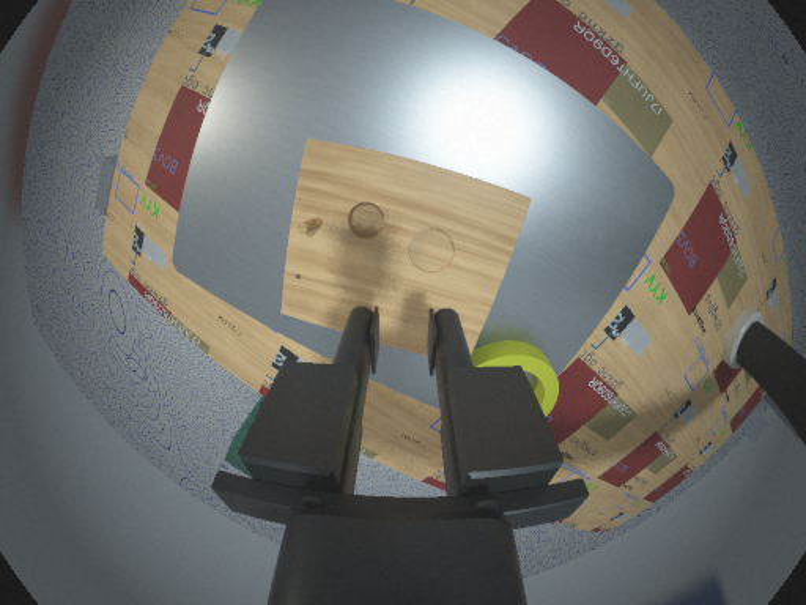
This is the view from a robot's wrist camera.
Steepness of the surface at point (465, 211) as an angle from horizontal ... 0°
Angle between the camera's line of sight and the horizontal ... 66°
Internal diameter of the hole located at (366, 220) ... 1 inch
